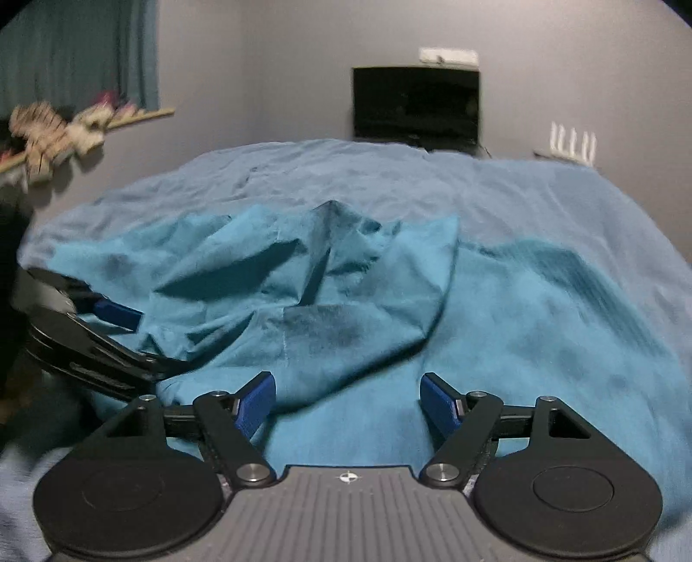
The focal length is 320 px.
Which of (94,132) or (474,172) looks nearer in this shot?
(474,172)

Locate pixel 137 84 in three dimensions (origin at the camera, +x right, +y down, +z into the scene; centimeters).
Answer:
(-141.1, -140.7, 146.2)

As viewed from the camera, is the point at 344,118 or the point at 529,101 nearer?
the point at 529,101

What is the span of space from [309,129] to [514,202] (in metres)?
1.93

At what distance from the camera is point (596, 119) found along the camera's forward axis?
1.26 metres

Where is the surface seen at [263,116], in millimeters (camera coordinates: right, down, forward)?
(-651, -1372, 2173)

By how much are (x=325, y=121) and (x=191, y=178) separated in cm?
151.7

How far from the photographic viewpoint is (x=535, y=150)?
1.55 metres

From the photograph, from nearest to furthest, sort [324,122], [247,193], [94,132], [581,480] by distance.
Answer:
[581,480]
[247,193]
[94,132]
[324,122]

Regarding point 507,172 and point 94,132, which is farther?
point 94,132

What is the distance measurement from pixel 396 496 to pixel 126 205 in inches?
31.89

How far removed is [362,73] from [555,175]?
149.0cm

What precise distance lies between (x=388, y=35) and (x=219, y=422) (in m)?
2.25

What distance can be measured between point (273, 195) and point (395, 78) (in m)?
1.49

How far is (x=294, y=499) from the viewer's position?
4.9cm

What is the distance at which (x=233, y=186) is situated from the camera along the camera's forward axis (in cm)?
69.5

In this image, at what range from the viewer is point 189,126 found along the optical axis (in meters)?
1.84

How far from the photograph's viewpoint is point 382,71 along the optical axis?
5.166ft

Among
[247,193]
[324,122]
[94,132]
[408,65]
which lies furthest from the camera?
[324,122]

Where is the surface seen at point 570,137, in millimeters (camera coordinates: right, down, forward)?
(1337, -927, 1399)

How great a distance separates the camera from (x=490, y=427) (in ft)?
0.24

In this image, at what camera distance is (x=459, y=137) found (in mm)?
1630

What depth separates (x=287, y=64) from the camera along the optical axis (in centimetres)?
188.9
